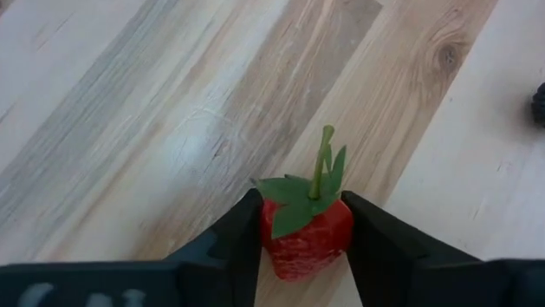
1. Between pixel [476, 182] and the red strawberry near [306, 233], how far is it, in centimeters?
7.1 cm
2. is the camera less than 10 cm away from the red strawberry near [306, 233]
Yep.
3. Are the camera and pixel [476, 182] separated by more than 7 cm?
Yep.
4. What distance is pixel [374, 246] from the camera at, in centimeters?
Roughly 7.5 cm from the viewpoint.
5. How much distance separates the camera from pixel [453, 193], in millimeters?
Depth: 103 mm.
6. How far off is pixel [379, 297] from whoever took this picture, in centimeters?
7.3 cm, roughly.
